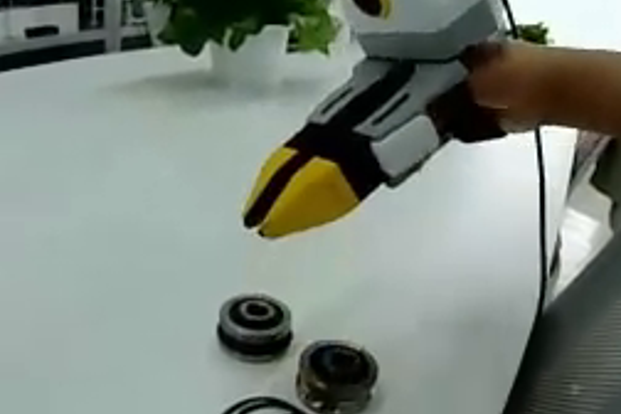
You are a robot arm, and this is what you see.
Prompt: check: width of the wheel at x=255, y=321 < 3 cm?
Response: no

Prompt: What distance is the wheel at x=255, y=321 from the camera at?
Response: approximately 28.8 cm

